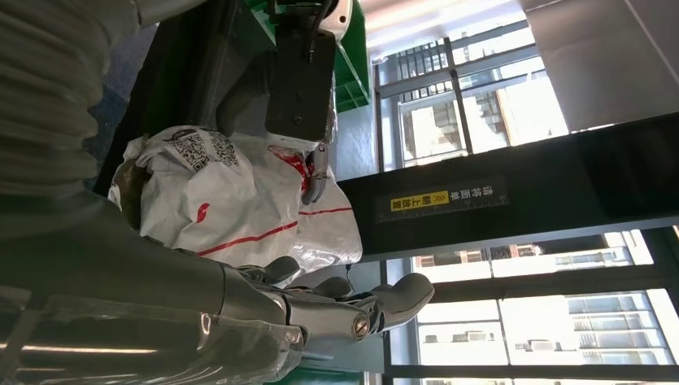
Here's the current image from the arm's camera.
Input: What is the depth value of the spot at pixel (354, 209)?
Output: 604 millimetres
Input: I'd like the distance from the camera to the spot at pixel (341, 82).
Output: 691 millimetres
Input: What distance is the spot at pixel (564, 166) from the camera at?
Output: 497 millimetres
Input: Please tell me the depth of the spot at pixel (559, 217) as seen from the camera.
Output: 475 millimetres
Input: What depth does the camera see the spot at pixel (553, 163) at?
Output: 505 millimetres
Input: What distance is the spot at pixel (449, 229) from the camera at?
Output: 527 millimetres
Input: What's the range from the camera to the spot at pixel (539, 216)?
Output: 485 millimetres
